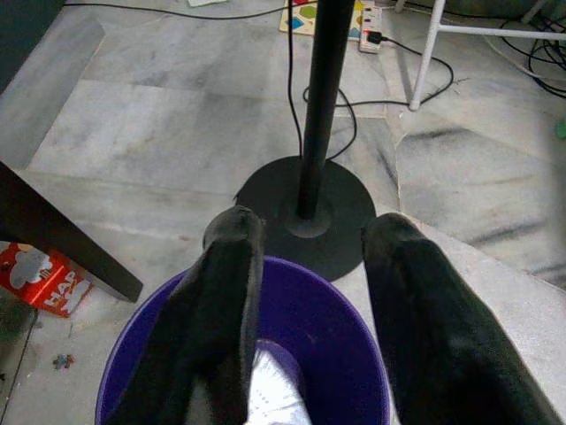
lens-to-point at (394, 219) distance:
3.8 inches
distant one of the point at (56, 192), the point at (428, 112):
the point at (428, 112)
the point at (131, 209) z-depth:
29.8 inches
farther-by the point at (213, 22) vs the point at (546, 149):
6.0 inches
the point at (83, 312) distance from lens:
26.1 inches
